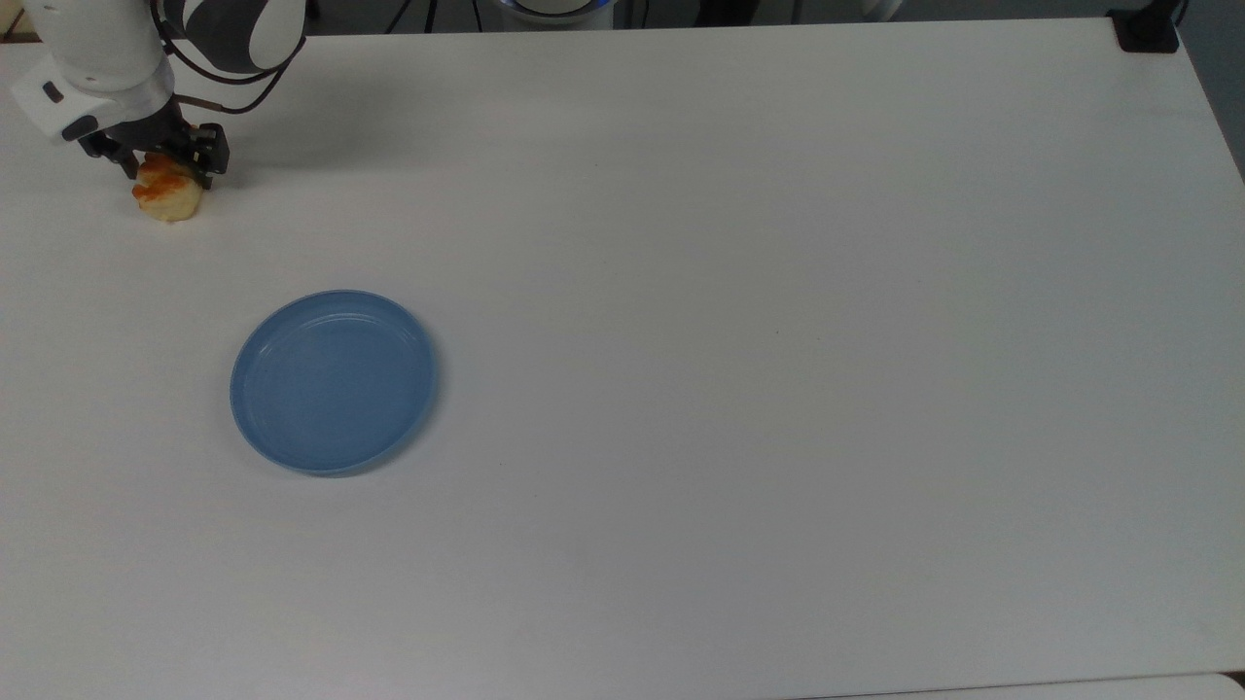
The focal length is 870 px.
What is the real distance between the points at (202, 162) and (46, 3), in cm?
28.5
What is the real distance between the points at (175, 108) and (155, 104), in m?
0.05
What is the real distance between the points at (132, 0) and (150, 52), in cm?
6.4
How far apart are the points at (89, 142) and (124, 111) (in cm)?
14.3
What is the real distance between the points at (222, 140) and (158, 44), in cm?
15.2
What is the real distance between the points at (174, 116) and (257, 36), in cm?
18.9
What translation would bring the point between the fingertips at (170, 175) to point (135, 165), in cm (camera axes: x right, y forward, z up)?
-3.3, -1.2, 0.8
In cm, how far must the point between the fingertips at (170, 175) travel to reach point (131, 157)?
4.1
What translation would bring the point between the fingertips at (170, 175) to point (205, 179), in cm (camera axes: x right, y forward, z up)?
4.6, -1.4, -0.7
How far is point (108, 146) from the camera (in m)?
0.92
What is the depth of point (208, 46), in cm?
72.6
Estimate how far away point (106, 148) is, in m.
0.91
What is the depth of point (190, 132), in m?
0.89
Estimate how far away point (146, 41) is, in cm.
74.5
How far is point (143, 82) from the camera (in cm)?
76.5
